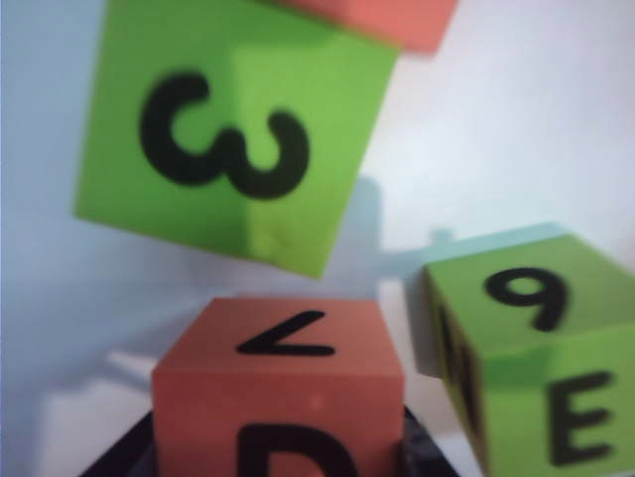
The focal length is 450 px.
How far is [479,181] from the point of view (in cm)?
14.5

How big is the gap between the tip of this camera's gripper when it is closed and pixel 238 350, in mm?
17

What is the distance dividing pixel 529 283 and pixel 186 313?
11.1 cm

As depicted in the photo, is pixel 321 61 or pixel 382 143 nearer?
pixel 321 61

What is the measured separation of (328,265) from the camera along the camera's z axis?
0.502 ft

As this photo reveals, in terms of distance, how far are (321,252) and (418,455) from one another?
0.139 feet

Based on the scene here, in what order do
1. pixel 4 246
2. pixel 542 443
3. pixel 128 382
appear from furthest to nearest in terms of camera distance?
pixel 128 382, pixel 4 246, pixel 542 443

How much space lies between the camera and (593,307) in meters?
0.116

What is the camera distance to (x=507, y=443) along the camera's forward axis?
11.8cm

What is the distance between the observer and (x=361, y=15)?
0.080m

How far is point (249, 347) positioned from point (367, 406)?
1.11 inches

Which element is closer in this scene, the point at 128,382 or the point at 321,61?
the point at 321,61

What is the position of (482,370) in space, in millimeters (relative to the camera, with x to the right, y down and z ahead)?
(38, 32, 110)

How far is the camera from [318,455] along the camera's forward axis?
8.9 centimetres

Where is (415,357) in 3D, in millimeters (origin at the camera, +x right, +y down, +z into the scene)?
(33, 44, 169)

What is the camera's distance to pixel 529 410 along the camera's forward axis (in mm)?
115

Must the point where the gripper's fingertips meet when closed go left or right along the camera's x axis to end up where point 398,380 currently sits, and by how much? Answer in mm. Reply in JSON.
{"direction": "right", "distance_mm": 23}

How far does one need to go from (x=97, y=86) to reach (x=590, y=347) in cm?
12.1

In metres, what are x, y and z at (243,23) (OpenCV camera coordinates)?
(-0.014, -0.038, 0.079)

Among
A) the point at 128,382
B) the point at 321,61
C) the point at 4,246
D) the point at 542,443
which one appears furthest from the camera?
the point at 128,382

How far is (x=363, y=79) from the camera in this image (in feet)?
0.274

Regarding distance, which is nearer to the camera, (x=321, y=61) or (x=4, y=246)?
(x=321, y=61)

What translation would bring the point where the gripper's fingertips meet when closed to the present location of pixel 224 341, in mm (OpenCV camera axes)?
(-13, -15, 6)

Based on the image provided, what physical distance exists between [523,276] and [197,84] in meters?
0.106

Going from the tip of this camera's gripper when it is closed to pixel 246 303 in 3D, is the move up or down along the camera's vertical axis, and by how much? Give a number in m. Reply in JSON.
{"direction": "up", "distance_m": 0.020}

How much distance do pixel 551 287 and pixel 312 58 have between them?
93mm

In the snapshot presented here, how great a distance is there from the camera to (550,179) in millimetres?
146
